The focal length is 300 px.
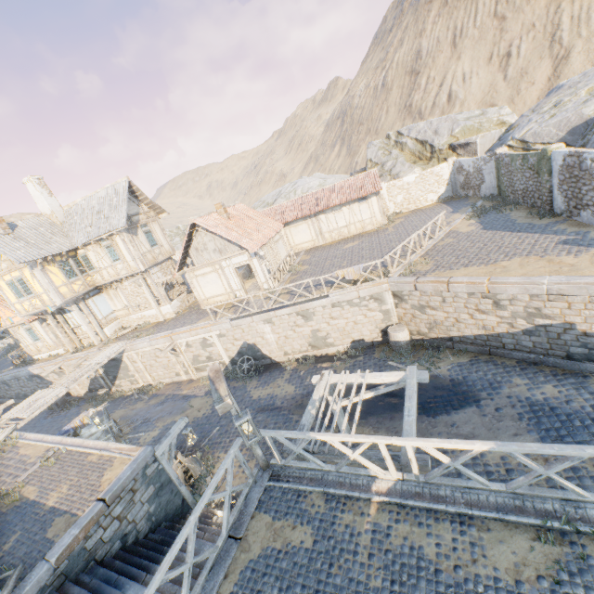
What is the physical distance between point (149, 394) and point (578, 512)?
2087 centimetres

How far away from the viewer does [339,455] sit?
23.1 ft

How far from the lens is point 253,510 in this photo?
6.21 m

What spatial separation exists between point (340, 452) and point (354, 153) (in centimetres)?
6348

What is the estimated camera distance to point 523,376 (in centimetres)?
1091

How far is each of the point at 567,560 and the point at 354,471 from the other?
3.21 meters

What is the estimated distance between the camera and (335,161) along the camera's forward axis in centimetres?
6681

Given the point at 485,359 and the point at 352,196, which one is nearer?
the point at 485,359

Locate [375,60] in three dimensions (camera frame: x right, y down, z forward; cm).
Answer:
(1913, -5761, 7244)

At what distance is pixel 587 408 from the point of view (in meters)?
9.06

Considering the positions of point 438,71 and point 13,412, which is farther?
point 438,71

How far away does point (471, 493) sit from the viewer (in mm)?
5070

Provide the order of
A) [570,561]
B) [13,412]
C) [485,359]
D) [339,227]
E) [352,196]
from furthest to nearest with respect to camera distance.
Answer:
[339,227], [352,196], [13,412], [485,359], [570,561]

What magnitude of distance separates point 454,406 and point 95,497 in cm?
1170

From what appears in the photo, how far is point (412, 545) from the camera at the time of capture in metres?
4.78

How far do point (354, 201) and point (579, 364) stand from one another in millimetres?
18865

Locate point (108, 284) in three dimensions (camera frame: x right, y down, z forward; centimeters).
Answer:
(-1399, -93, 2200)

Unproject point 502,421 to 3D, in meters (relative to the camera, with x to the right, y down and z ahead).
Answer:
(6.66, 4.05, 9.62)

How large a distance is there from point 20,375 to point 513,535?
1225 inches

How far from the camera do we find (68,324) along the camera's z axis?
22922mm

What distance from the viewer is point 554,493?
4.58 meters

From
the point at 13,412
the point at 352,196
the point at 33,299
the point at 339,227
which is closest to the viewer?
the point at 13,412

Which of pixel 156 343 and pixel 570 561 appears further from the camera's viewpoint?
pixel 156 343
